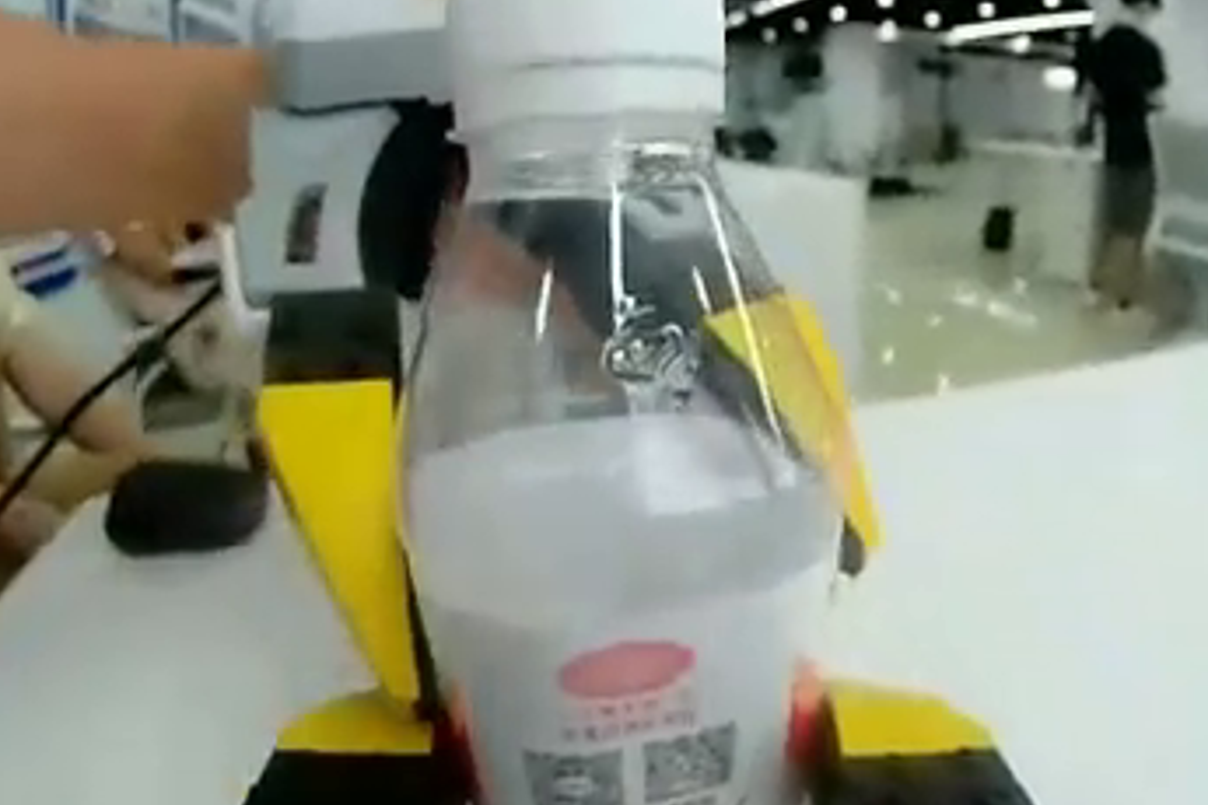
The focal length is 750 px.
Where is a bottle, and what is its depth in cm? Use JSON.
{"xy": [625, 519], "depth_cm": 6.9}
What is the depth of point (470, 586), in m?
0.072
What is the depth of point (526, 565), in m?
0.070
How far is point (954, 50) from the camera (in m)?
4.488
